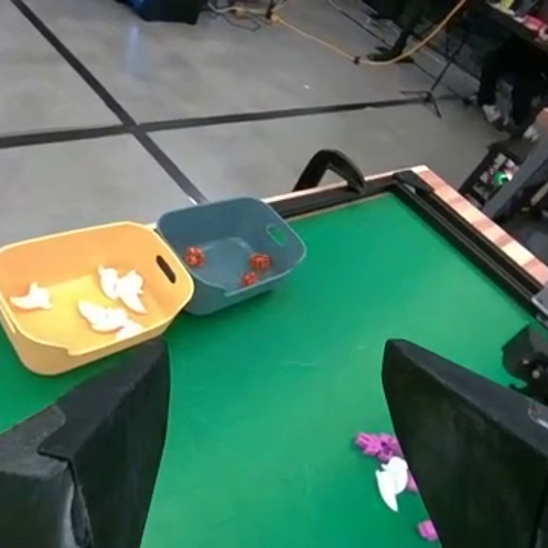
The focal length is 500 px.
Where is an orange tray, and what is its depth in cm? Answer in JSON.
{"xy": [55, 261], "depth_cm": 42.3}
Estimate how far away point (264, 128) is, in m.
2.31
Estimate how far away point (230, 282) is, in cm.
52.7
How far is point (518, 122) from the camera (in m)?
3.35
